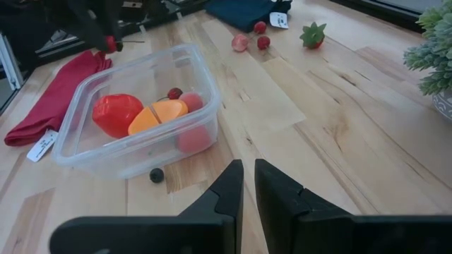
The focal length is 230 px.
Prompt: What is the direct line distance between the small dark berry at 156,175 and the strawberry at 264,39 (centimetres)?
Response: 29.4 cm

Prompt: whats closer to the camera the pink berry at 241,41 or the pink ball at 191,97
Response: the pink ball

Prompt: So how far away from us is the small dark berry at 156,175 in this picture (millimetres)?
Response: 247 mm

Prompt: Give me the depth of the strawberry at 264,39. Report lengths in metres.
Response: 0.401 m

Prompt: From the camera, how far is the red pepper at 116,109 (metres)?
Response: 0.279 m

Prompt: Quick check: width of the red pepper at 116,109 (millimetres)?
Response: 51 mm

